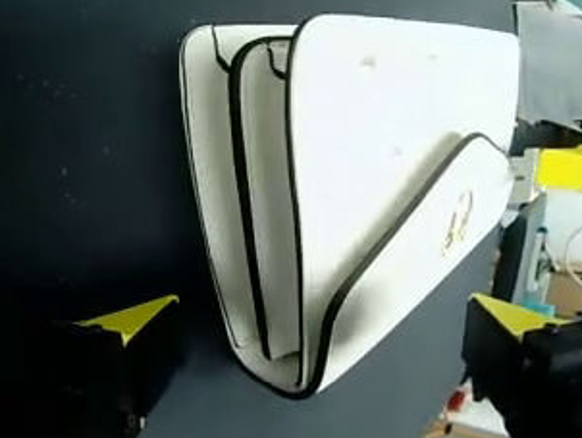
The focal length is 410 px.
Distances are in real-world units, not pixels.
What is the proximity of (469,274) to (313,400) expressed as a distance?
358 millimetres

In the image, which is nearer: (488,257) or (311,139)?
(311,139)

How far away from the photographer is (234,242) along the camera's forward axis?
142 millimetres

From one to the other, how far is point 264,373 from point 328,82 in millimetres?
111

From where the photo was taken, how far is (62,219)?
10.2 centimetres

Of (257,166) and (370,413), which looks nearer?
(257,166)

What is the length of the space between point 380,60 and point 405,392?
37.9 cm

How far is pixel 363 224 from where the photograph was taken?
126 mm

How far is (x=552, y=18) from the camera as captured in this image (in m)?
0.88

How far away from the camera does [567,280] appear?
8.318 feet

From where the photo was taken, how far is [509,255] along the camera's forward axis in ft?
3.93

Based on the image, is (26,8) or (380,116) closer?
(26,8)

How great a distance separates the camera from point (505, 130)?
220 mm

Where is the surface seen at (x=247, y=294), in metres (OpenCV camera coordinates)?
(-0.017, 0.029, 0.153)

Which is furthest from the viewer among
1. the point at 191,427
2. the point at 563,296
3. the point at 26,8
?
the point at 563,296

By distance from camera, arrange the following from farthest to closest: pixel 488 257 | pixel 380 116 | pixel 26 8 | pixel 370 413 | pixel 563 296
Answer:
pixel 563 296, pixel 488 257, pixel 370 413, pixel 380 116, pixel 26 8

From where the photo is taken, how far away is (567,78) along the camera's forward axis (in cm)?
86.1

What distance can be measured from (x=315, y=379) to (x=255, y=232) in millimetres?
54

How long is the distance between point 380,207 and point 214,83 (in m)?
0.07

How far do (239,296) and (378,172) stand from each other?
0.227 feet

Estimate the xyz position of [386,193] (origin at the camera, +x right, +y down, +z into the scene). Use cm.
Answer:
(3.2, -0.8, 13.3)

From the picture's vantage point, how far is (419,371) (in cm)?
41.7

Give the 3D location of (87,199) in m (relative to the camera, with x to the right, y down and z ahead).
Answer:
(-0.059, -0.004, 0.107)
